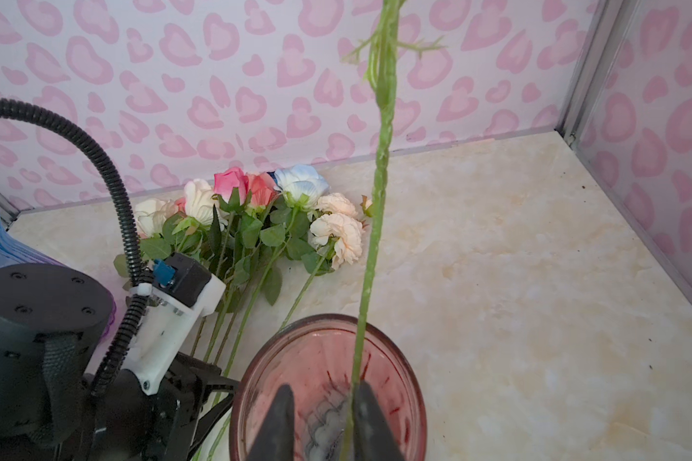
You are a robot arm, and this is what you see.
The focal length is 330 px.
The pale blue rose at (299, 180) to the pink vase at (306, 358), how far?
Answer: Roughly 315 millimetres.
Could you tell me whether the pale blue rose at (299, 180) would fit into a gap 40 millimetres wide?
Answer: No.
